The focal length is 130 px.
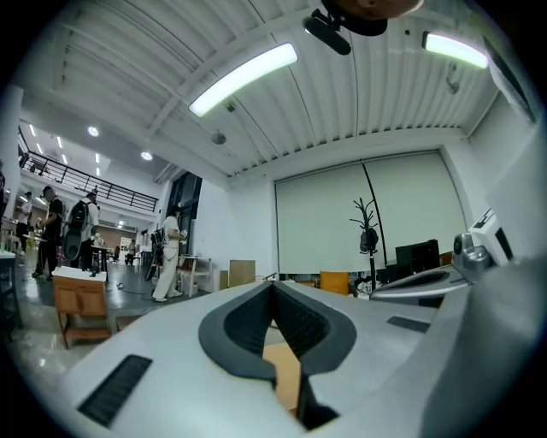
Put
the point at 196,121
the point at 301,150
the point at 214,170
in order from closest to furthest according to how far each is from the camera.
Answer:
the point at 196,121 → the point at 301,150 → the point at 214,170

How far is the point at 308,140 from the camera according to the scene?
201.0 centimetres

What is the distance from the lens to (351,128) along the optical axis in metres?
1.686

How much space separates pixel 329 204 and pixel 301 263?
43.82 inches

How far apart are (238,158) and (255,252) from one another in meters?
1.861

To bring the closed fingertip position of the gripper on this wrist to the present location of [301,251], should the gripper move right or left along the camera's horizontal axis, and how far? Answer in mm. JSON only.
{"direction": "right", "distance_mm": 475}

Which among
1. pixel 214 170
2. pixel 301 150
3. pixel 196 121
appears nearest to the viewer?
pixel 196 121

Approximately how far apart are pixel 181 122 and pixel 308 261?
116.35 inches

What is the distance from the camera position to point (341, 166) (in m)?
2.141

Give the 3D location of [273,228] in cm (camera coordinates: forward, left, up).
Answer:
(237.7, -1.3, -18.0)

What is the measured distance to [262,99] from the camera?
1290mm

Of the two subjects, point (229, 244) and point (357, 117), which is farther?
point (229, 244)

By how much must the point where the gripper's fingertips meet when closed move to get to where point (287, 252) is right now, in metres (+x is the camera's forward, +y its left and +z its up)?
(2.161, -0.250, -0.552)

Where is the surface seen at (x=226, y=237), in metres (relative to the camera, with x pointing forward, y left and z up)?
(2.720, 1.009, -0.400)

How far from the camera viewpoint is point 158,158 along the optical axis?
384.3cm

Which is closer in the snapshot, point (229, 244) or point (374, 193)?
point (374, 193)

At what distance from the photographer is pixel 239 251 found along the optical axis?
2.480 m

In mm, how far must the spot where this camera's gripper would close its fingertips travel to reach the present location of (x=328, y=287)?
1808

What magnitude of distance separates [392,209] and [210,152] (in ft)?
10.850

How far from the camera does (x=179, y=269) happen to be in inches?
94.38

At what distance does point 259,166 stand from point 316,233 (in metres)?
1.773

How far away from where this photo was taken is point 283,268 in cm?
223.2

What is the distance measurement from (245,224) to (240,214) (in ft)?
0.918

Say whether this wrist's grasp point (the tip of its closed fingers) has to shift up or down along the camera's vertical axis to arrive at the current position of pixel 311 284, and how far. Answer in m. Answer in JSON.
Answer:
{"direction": "down", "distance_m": 0.805}

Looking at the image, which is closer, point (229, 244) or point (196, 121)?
point (196, 121)

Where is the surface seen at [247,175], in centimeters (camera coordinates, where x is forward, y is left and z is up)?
(272.3, 56.4, 94.8)

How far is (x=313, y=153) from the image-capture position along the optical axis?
211.5 centimetres
